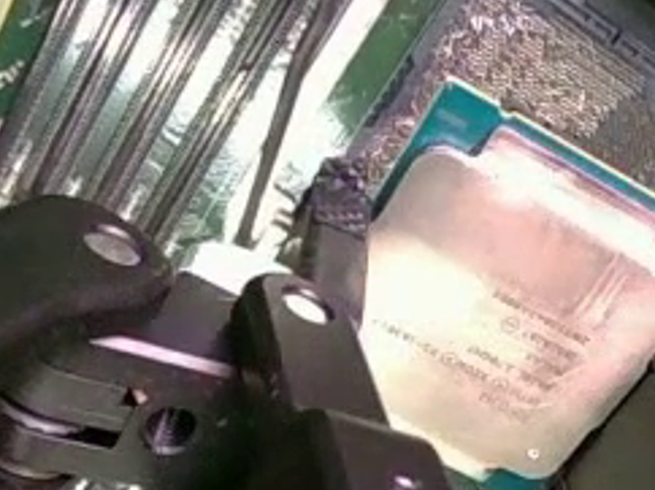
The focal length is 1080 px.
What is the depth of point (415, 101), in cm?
17.7
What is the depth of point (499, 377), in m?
0.148
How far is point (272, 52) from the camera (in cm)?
17.5
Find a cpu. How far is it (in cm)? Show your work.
Location: (534, 285)
Edge pixels: (373, 216), (634, 380)
Apparent span = √((634 - 373)² + (380 - 216)²) = 308 px
Real span ≈ 4.3 cm
Depth = focal length · real span / apparent span = 1080 · 4.3 / 308 = 15.1 cm
